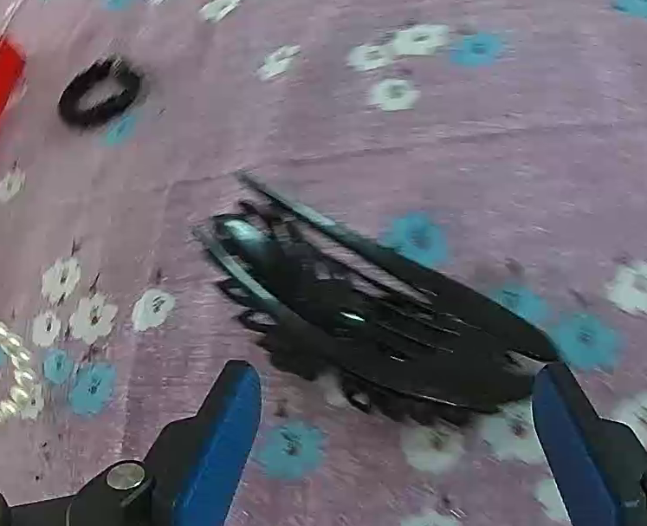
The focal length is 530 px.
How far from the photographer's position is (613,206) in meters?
0.170

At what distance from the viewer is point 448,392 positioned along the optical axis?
15.2 centimetres

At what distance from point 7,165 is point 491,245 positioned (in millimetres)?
296

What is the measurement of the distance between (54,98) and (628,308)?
34.2cm

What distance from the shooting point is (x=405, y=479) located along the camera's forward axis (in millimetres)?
159

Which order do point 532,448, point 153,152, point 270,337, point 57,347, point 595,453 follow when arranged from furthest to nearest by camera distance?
point 153,152 > point 57,347 > point 270,337 > point 532,448 > point 595,453

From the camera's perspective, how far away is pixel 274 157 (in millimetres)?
226

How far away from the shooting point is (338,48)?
0.793ft

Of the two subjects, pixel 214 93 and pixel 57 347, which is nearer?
pixel 57 347

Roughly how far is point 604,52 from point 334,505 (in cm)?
21.1

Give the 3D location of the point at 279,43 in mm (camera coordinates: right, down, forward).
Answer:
(-25, -111, 257)

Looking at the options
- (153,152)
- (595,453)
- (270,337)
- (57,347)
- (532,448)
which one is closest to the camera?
(595,453)

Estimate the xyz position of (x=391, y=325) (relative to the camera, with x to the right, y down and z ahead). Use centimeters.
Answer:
(2.0, 1.8, 15.5)

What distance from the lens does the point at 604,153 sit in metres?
0.178

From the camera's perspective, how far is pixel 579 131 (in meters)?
0.185

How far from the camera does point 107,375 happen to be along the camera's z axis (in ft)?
0.687

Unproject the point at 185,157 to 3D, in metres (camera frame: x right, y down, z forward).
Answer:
(-0.066, -0.049, 0.243)

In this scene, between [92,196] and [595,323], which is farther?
[92,196]

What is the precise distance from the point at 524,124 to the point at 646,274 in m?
0.076

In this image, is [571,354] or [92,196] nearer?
[571,354]

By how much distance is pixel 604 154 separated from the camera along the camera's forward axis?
0.178 meters

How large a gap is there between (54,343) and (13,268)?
0.063 meters
